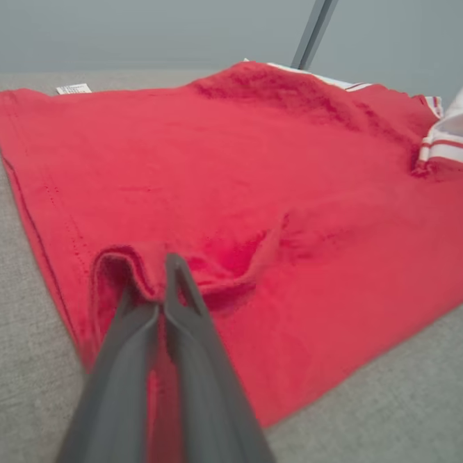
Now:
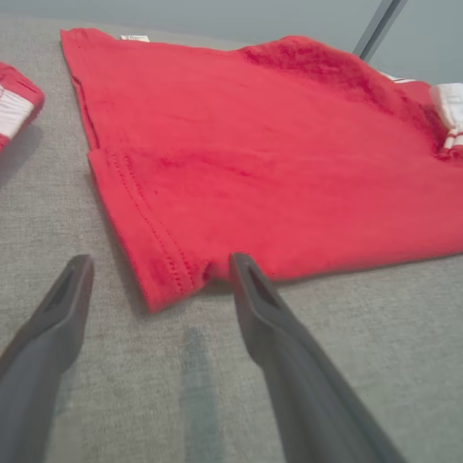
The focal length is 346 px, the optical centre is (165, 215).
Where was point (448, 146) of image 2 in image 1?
[423, 158]
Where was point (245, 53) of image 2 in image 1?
[195, 87]
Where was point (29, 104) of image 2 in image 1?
out of view
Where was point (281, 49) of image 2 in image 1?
[233, 78]
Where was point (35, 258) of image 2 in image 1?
out of view
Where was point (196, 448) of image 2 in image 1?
out of view
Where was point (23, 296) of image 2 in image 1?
out of view
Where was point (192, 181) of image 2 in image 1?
hidden
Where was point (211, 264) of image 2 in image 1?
hidden
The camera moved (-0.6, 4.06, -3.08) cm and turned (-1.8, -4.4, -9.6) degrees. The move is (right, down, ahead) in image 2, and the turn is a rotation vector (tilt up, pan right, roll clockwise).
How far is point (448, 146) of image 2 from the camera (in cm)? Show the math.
Match in image 1: (423, 158)
Lens distortion: too large to triangulate
Estimated depth ≈ 25.5 cm
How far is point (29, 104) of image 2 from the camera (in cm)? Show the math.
Match in image 1: out of view, so can't triangulate
Estimated depth ≈ 15.1 cm
